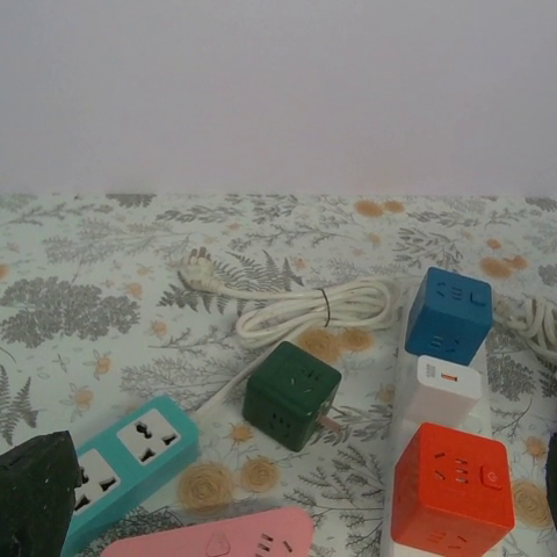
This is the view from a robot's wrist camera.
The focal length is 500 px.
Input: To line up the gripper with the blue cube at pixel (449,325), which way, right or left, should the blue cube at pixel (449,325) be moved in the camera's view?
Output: left
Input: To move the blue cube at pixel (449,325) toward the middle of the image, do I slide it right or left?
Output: left
